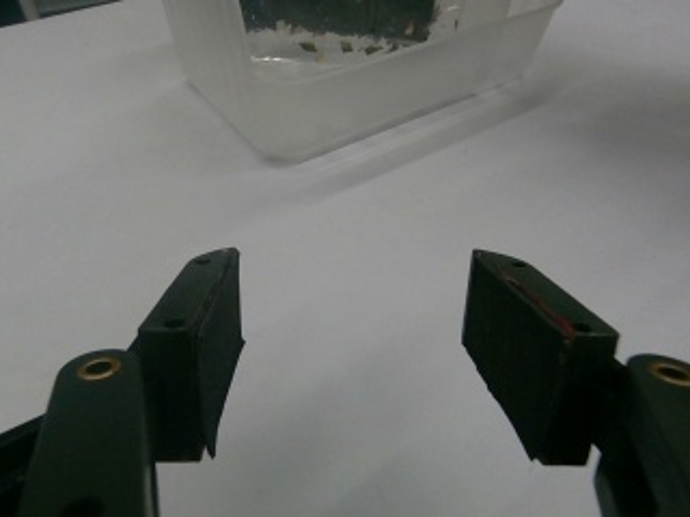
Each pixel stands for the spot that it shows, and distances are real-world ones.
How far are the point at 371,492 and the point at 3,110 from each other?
30.0 cm

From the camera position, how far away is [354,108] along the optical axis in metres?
0.252

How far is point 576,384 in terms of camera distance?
0.244 feet

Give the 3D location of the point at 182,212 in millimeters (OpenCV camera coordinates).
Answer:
(-81, -23, 226)

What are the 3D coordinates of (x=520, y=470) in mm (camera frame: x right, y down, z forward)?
(58, 71, 160)

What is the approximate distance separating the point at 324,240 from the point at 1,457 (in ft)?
0.561

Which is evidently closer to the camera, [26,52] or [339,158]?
[339,158]

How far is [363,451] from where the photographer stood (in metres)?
0.159

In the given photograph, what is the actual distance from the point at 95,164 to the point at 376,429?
20.0cm

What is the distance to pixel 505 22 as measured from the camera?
0.916 ft

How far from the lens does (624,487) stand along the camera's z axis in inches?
2.61

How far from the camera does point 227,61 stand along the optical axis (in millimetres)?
225

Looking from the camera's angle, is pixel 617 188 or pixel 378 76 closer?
pixel 378 76

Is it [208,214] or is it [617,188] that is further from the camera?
[617,188]

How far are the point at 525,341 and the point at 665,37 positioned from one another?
1.465ft

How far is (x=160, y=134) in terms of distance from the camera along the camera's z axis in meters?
0.267

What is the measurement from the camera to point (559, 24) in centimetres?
41.4

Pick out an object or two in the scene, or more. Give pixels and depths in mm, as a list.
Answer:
- tub (359, 74): 235 mm
